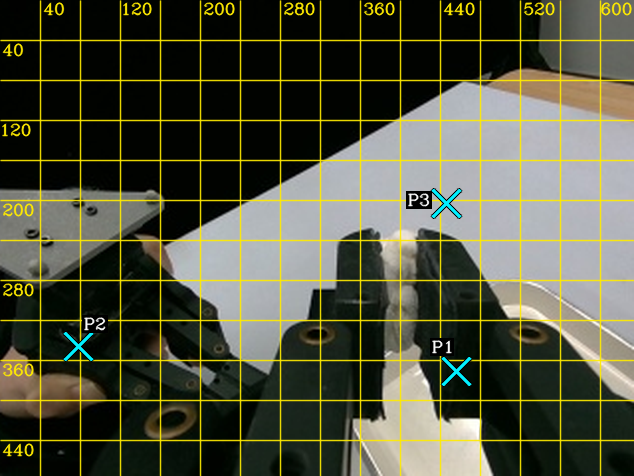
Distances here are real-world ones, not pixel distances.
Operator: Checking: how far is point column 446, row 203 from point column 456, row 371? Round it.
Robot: around 0.35 meters
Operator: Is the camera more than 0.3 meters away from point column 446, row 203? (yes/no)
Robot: yes
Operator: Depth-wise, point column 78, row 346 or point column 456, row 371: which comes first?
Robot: point column 456, row 371
